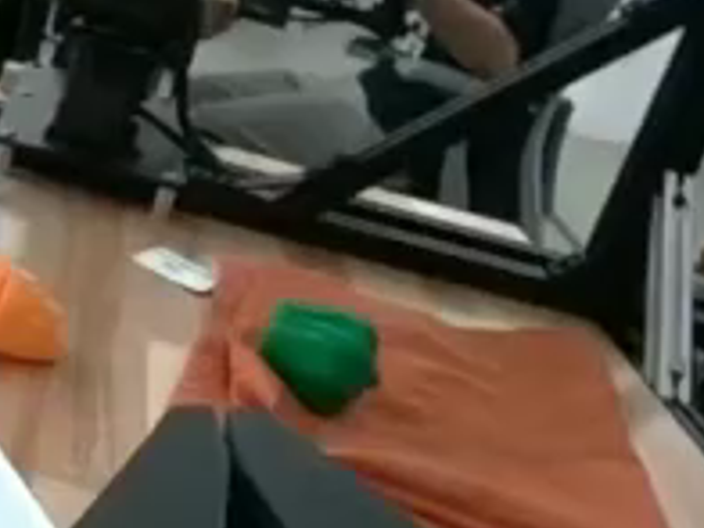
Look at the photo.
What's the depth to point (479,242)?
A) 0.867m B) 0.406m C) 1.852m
A) 0.867m
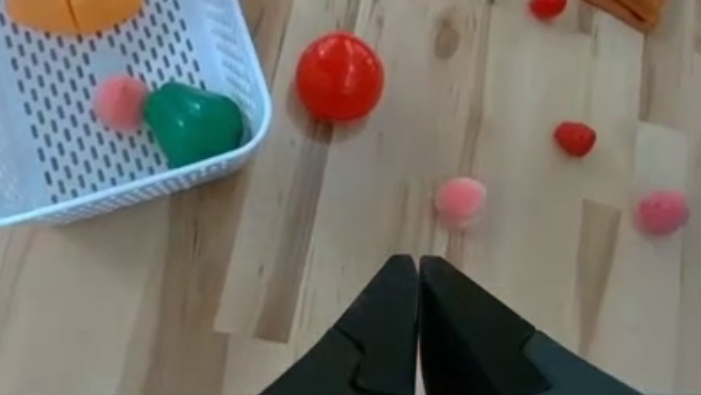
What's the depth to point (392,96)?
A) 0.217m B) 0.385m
B) 0.385m
